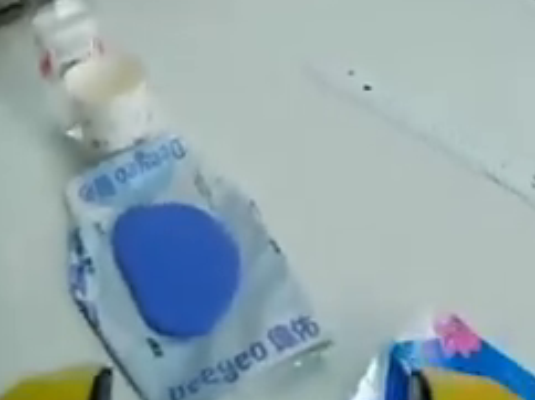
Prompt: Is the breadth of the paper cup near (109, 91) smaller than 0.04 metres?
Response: no

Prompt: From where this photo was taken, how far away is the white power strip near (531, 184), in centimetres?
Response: 35.9 centimetres

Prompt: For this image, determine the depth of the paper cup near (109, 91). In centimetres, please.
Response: 32.3 centimetres

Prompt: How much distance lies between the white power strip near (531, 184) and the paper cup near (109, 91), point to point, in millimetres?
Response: 359 millimetres

